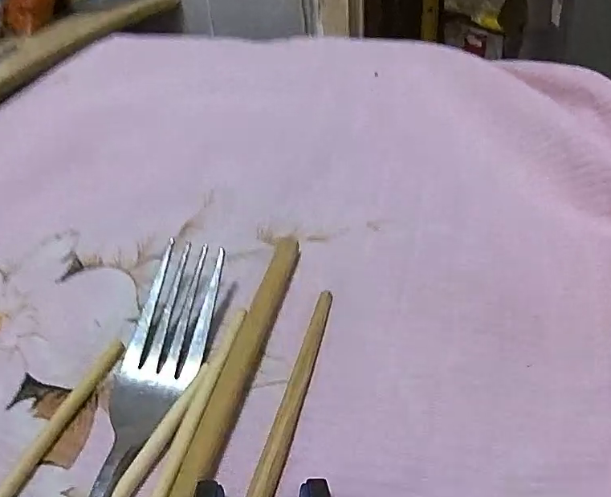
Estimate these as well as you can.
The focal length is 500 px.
closer one (the point at (502, 35), the fork @ (157, 356)) - The fork @ (157, 356).
d(the point at (256, 220), the fork @ (157, 356)) - 7.1 centimeters.
measured depth of the point at (256, 220) - 19.5 centimeters.
the point at (217, 91) depth value - 29.0 centimeters.
